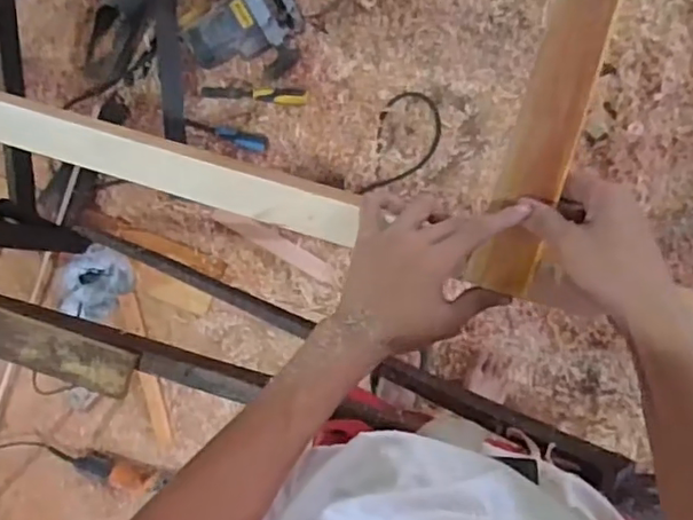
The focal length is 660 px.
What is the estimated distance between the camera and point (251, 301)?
3.511 ft

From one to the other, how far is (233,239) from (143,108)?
0.379 meters

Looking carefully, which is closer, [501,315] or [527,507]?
[527,507]

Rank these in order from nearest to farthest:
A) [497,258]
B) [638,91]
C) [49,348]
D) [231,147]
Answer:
[497,258], [49,348], [638,91], [231,147]

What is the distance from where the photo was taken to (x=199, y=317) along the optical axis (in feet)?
4.862

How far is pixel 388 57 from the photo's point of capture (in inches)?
57.00

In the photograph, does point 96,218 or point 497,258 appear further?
point 96,218

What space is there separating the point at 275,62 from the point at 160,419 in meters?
0.839

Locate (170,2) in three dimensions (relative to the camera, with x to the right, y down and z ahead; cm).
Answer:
(-37.4, -54.5, 138.1)

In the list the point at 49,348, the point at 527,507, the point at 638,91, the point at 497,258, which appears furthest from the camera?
the point at 638,91

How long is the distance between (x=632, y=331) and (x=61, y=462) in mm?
1418

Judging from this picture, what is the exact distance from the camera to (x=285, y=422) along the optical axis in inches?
17.85

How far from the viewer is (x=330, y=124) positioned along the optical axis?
1.463 m

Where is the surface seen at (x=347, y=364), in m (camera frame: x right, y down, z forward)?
(0.001, 0.078, 0.487)

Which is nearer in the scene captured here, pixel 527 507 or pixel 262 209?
pixel 527 507

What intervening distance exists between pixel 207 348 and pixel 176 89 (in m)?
0.587

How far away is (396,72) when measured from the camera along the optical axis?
144.5 cm

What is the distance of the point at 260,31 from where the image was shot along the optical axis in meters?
1.379

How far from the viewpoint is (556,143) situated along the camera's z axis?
0.515 meters

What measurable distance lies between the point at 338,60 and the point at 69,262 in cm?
77.0

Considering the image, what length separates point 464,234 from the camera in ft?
1.602

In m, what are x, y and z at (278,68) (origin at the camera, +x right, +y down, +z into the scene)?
(-0.151, -0.427, 1.458)

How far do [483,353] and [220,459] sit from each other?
103.4cm
